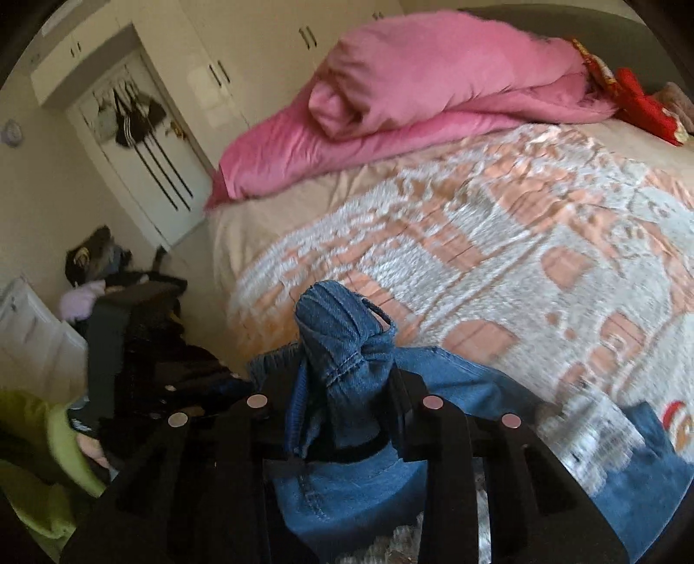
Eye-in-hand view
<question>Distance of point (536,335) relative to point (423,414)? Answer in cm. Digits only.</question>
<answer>15.5</answer>
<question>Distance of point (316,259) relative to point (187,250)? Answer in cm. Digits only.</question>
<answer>237.6</answer>
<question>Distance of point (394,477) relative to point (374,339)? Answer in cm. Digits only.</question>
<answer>7.3</answer>
